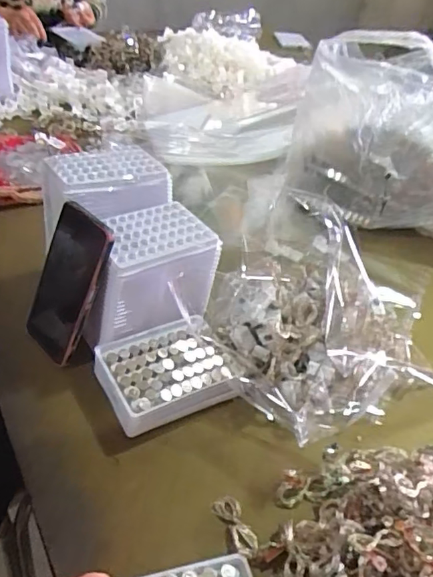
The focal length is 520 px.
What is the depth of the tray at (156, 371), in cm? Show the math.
Edges: (106, 397), (219, 352)
True size ≈ 12.6 cm
Size in the image = sqrt((219 - 106)^2 + (397 - 352)^2) = 122 px
Distance = focal length * true size / size in the image = 520 * 12.6 / 122 = 53.7 cm
